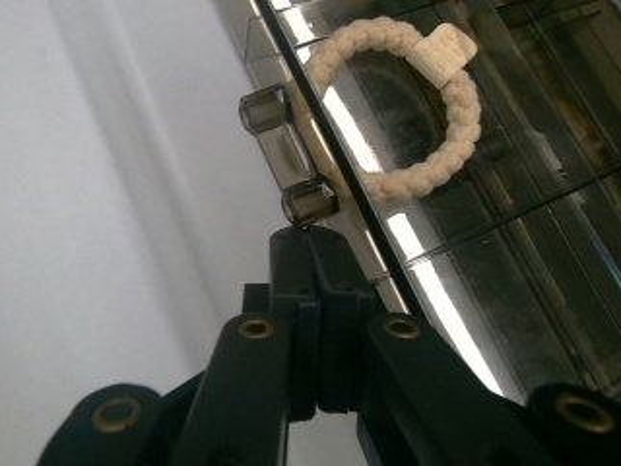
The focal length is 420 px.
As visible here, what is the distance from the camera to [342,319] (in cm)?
7.5

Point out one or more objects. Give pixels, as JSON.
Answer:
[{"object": "small clear handle", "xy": [286, 154]}, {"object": "cream braided bracelet", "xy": [400, 107]}]

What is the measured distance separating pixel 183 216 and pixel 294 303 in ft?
0.35

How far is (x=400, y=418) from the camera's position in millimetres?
59

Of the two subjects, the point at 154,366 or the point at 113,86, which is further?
the point at 113,86

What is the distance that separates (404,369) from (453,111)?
68 mm

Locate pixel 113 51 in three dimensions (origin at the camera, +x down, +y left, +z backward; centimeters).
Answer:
(-8.2, 8.9, -18.1)

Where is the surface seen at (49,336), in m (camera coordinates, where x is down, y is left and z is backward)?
(0.038, 0.095, -0.144)

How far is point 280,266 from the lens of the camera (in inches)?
3.32

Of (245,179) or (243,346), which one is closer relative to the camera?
(243,346)

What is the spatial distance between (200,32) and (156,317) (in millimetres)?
134

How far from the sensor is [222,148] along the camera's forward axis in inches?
7.19

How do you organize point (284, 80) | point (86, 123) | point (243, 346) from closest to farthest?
point (243, 346)
point (284, 80)
point (86, 123)

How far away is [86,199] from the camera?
161 mm

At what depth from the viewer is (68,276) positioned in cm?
15.1

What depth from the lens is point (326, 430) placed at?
163mm

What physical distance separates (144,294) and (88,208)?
0.136 ft

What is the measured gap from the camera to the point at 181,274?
0.16 metres
